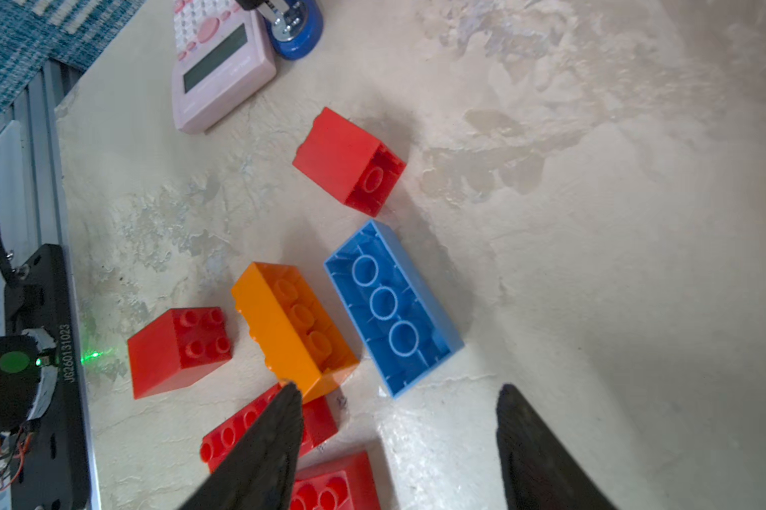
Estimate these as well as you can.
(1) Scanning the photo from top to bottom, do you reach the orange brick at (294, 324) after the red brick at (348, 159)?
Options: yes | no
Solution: yes
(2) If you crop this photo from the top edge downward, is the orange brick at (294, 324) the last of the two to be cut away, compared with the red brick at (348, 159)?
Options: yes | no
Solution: yes
